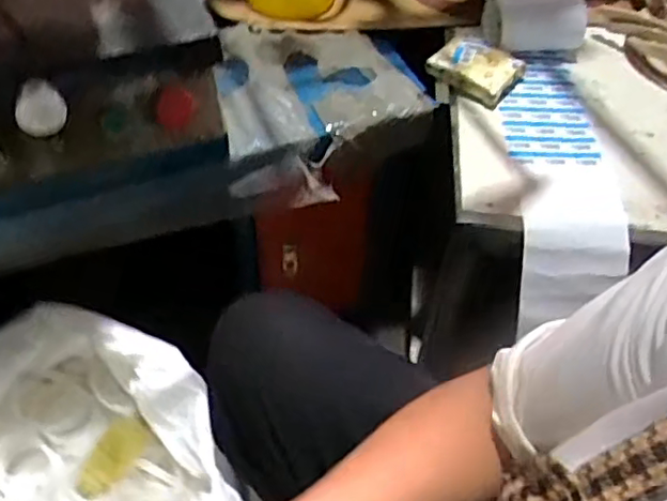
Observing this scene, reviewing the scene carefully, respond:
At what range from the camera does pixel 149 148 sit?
72.1 centimetres

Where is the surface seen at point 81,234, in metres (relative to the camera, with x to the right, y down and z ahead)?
(-0.287, -0.018, 0.761)

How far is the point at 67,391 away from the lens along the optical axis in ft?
2.538

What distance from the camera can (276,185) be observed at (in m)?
0.798

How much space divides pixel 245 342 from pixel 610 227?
39.7cm

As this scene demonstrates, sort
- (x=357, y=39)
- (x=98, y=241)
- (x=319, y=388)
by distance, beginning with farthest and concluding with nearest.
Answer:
(x=357, y=39) → (x=98, y=241) → (x=319, y=388)

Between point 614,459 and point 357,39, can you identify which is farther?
point 357,39

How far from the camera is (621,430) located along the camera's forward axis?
307 millimetres

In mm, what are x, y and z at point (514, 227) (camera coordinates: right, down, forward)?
(191, -24, 705)

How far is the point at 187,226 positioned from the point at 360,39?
0.346m

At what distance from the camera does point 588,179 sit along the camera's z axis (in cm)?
72.9

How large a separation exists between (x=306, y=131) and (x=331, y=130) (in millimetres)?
31

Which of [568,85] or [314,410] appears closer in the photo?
[314,410]

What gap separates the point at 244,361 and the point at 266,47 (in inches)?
19.24

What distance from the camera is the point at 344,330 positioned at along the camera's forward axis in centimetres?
59.2

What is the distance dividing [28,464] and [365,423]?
1.340 feet

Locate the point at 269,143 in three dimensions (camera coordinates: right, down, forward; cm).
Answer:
(-7.5, -12.5, 78.3)

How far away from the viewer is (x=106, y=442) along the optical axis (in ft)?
2.300

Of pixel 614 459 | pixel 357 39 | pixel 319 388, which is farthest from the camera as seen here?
pixel 357 39

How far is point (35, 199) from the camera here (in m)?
0.704

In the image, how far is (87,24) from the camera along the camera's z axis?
66.2 centimetres

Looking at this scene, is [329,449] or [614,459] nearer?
[614,459]

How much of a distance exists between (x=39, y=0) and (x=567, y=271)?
1.965 feet
